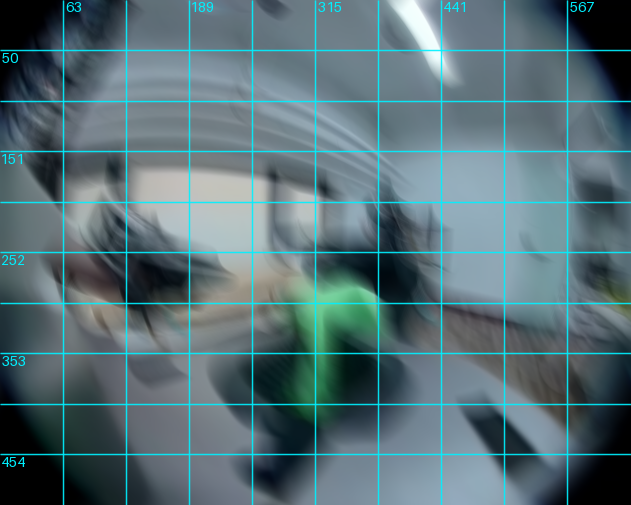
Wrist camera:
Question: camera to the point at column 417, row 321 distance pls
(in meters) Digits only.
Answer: 1.56

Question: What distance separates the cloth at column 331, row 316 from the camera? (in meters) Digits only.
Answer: 0.09

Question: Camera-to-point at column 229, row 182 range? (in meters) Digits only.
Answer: 1.42

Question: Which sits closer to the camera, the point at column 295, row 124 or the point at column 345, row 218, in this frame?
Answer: point at column 295, row 124

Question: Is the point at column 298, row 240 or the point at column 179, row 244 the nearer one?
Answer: point at column 179, row 244

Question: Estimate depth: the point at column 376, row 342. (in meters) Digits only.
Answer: 0.07

